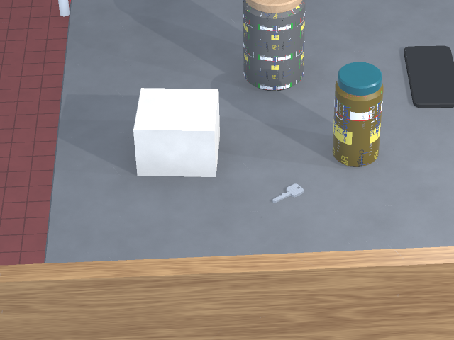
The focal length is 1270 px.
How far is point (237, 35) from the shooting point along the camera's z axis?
6.267 ft

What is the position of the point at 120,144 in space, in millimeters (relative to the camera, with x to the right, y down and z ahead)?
(-144, -34, 1715)

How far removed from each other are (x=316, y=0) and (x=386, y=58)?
0.187m

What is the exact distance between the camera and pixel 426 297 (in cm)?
107.6

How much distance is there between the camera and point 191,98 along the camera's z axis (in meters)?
1.662

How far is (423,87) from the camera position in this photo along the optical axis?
1.787m

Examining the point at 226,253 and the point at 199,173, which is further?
the point at 199,173

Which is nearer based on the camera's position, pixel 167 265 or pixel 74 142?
pixel 167 265

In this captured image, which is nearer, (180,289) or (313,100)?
(180,289)

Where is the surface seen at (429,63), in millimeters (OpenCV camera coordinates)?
(293, -154, 1831)

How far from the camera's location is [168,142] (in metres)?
1.625

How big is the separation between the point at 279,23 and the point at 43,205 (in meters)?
1.416

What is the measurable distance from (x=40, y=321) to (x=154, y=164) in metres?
0.593

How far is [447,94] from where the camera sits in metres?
1.773

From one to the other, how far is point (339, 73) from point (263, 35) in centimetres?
17.3

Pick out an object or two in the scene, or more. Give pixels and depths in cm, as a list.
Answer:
- jar [357,114]: 160.5 cm
- box [177,132]: 161.4 cm

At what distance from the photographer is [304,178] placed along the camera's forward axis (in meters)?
1.654

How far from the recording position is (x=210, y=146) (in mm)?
1626
